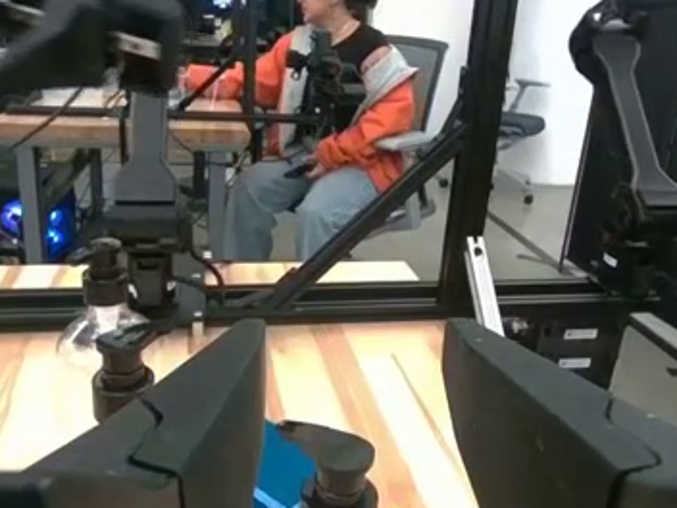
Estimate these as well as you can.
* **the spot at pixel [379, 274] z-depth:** 34.0 inches.
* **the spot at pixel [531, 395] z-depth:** 3.0 inches.
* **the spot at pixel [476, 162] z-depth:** 27.7 inches.
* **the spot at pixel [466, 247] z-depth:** 29.0 inches.
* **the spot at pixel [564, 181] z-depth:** 157.9 inches.
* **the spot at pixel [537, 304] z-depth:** 31.1 inches.
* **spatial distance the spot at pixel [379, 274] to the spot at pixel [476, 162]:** 8.9 inches.
